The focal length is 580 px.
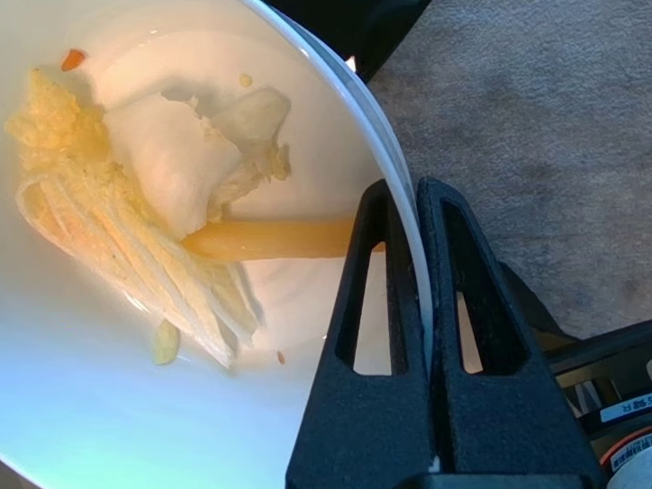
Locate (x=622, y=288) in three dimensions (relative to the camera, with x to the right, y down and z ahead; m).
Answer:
(0.409, 0.061, 0.773)

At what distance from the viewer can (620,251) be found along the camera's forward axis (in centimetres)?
75.5

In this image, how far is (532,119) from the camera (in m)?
0.715

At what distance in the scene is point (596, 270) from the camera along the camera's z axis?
77.3cm

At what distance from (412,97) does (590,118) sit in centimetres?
22.5

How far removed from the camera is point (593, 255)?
0.766 m

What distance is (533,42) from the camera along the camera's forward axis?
679 mm

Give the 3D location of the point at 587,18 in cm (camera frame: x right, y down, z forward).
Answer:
(31.1, -26.9, 65.4)

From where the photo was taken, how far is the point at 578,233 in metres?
0.760

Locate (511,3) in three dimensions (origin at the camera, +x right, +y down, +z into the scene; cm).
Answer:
(22.3, -29.1, 67.0)

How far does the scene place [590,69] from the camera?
674 millimetres

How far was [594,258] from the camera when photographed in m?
0.767

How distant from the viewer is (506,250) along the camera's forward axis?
2.611 feet

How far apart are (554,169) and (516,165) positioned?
1.92 inches

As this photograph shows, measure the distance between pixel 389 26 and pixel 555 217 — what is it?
53.5 centimetres
